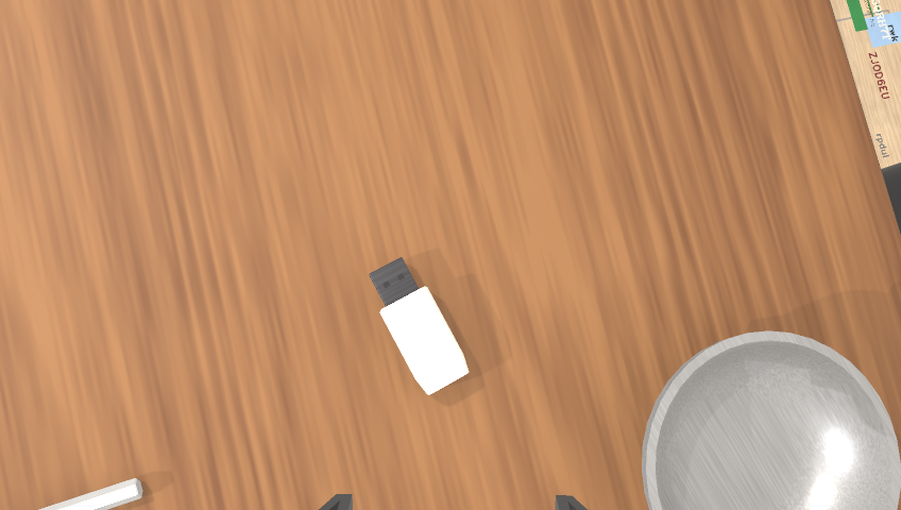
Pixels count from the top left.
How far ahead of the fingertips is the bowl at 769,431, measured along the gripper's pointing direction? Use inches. Around 3.3 inches.
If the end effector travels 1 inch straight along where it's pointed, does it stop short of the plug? Yes.
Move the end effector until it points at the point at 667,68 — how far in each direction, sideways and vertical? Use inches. Right 3.0 inches, then up 3.4 inches.
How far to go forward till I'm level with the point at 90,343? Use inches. Around 2.8 inches.
